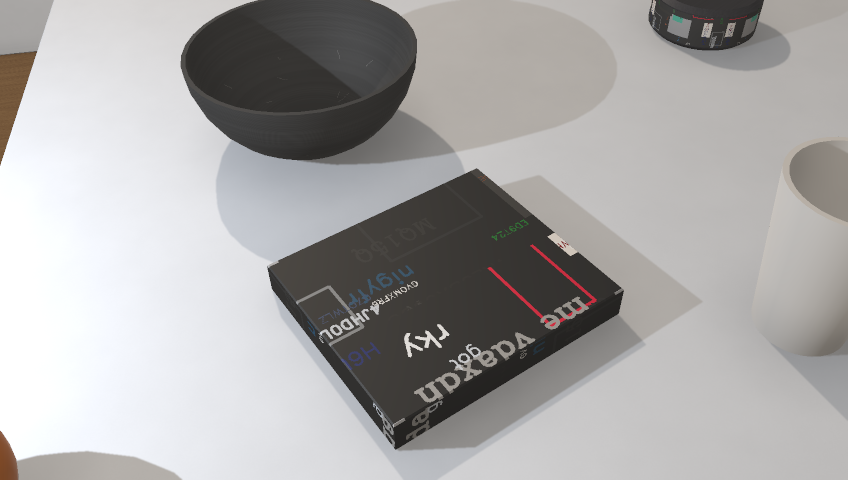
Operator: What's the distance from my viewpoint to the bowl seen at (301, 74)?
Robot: Approximately 599 millimetres.
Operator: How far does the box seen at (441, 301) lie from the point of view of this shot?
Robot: The depth is 423 millimetres.
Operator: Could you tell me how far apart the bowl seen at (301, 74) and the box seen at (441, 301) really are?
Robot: 255 millimetres or so.
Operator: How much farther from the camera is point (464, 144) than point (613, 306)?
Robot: Estimated 124 millimetres.
